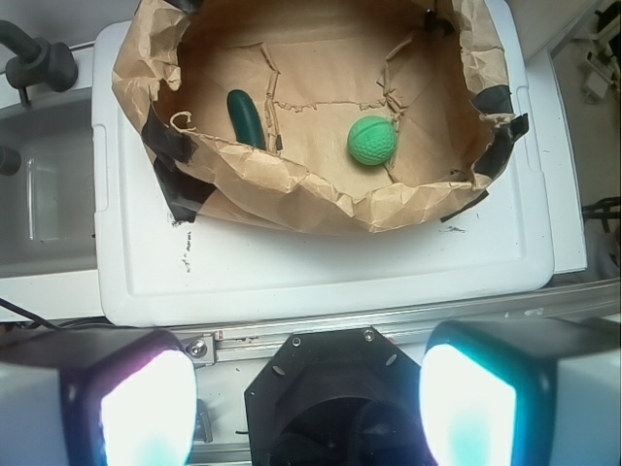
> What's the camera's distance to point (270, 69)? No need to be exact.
292 millimeters.
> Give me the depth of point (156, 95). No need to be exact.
199 millimeters.
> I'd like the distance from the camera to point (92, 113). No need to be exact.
296 millimeters.
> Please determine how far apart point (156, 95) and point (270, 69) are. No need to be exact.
131 millimeters.
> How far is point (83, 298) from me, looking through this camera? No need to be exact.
296 millimeters.
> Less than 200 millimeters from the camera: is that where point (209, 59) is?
Nope.
